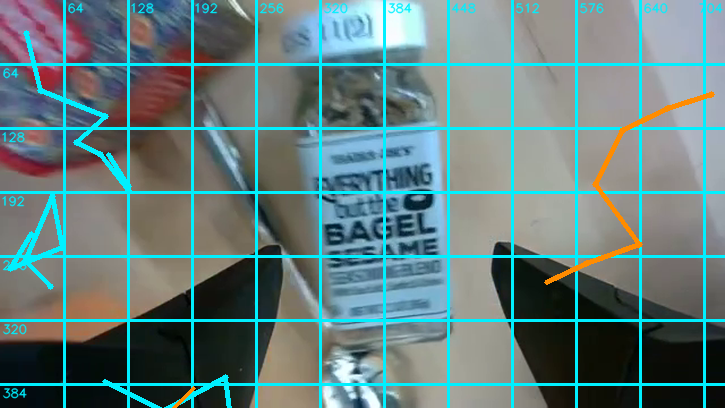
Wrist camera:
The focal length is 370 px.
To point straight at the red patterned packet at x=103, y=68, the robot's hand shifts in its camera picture up.
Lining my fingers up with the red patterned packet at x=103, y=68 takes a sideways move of 0.081 meters to the left.
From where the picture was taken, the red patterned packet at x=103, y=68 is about 0.101 meters away.
